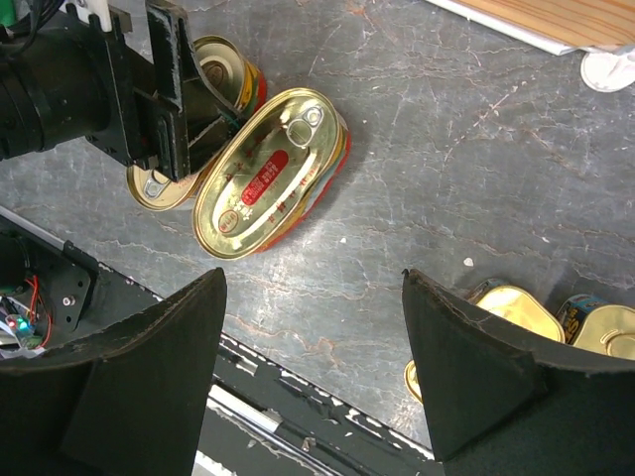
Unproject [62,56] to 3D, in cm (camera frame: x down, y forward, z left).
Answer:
(-9.4, 19.7, 13.1)

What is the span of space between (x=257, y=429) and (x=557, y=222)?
0.299 m

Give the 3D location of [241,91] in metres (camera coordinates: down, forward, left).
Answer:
(-0.111, 0.290, 0.057)

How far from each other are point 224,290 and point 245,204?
15.3 cm

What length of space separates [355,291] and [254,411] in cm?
14.5

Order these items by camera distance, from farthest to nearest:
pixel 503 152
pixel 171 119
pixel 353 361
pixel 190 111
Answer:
pixel 353 361
pixel 503 152
pixel 190 111
pixel 171 119

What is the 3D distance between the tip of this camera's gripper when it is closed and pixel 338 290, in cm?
17.5

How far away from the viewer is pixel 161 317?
0.095 meters

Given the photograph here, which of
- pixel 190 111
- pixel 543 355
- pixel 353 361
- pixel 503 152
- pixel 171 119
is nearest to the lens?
pixel 543 355

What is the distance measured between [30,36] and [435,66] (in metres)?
0.255

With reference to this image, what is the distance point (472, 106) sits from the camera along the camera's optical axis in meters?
0.287

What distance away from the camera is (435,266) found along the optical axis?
0.984ft

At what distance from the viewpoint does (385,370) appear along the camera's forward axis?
0.315 m

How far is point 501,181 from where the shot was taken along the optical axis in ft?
0.933

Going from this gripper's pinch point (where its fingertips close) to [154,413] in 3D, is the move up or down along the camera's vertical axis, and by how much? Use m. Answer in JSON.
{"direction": "down", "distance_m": 0.020}

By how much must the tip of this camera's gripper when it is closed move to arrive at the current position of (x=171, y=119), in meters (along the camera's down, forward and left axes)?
(-0.087, 0.075, 0.083)

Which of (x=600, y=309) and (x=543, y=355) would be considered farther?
(x=600, y=309)

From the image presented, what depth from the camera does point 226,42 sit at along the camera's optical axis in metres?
0.290

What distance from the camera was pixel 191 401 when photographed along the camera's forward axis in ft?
0.350

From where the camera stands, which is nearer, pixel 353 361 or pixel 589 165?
pixel 589 165

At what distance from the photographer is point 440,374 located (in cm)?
10.7

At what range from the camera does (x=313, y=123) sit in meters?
0.275

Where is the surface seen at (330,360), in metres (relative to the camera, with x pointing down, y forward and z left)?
(0.102, 0.327, -0.012)

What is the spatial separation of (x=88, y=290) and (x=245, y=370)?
17.9 cm

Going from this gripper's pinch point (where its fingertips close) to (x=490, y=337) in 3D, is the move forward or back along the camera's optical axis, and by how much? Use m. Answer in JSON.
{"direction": "back", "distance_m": 0.065}

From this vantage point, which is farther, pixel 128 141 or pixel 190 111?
pixel 190 111

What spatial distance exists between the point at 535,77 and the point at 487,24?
0.052 meters
